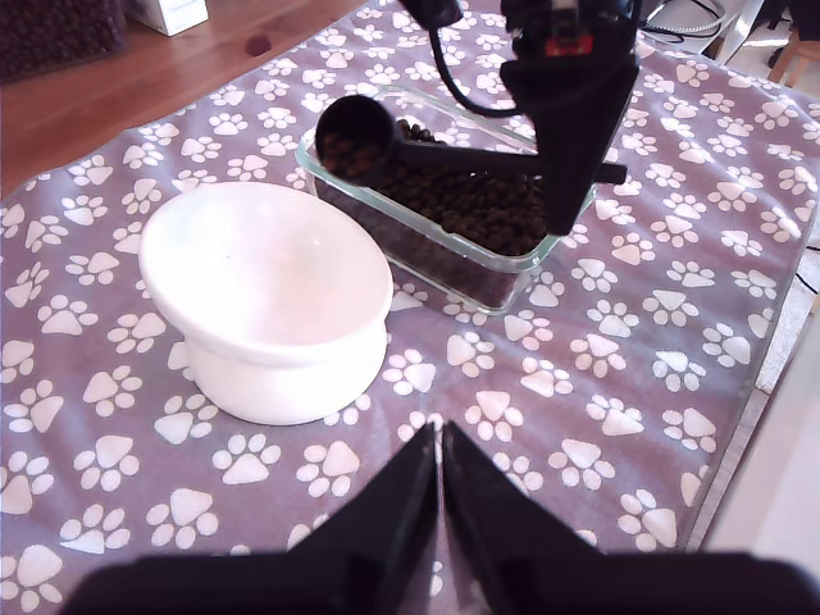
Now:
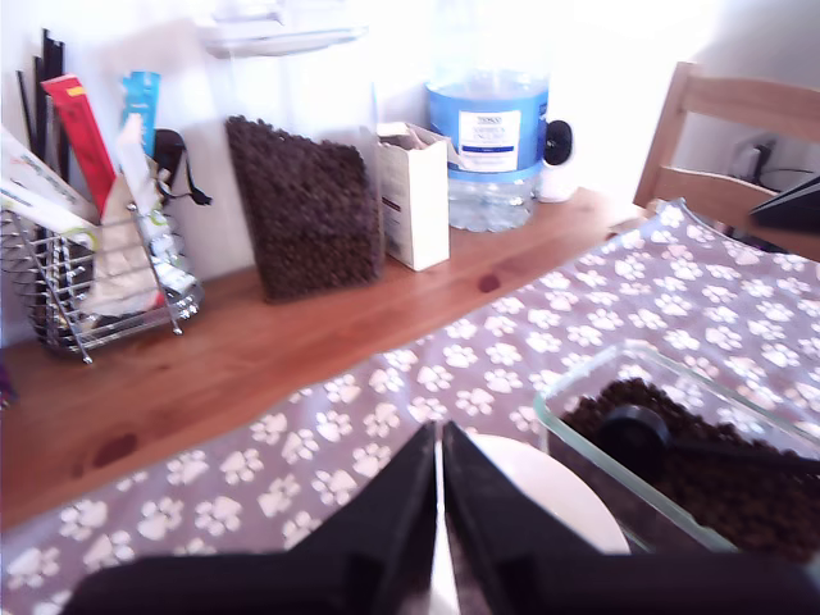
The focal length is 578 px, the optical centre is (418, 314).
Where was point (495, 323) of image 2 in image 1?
[266, 87]
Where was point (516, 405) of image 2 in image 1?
[293, 166]
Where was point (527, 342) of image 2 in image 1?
[302, 104]
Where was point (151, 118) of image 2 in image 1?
out of view
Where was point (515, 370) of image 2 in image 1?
[290, 133]
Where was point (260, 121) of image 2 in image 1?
out of view
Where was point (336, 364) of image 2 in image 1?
[80, 145]
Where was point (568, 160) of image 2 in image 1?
out of view
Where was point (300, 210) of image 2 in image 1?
out of view
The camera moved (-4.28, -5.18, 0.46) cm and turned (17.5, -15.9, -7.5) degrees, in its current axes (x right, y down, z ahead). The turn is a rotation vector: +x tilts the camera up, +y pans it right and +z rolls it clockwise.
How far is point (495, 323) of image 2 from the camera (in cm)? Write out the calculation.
Match in image 1: (266, 87)
Lens distortion: small
Corrected for the turn = (266, 87) rotated by (-17.5, 15.9, 7.5) degrees = (452, 272)
Parallax in y = 272 - 323 = -51 px
Pixels from centre = 272 - 314 = -42 px
Depth = (focal length * move down - pixels from centre * move ahead) / parallax = (578 * (-5.18) - (-42) * 0.46) / (-51) = (-2994.04 - (-19.32)) / (-51) = -2974.72 / (-51) = 58.3 cm
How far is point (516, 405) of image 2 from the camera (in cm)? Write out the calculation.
Match in image 1: (293, 166)
Lens distortion: small
Corrected for the turn = (293, 166) rotated by (-17.5, 15.9, 7.5) degrees = (465, 343)
Parallax in y = 343 - 405 = -62 px
Pixels from centre = 343 - 314 = 29 px
Depth = (focal length * move down - pixels from centre * move ahead) / parallax = (578 * (-5.18) - 29 * 0.46) / (-62) = (-2994.04 - 13.34) / (-62) = -3007.38 / (-62) = 48.5 cm
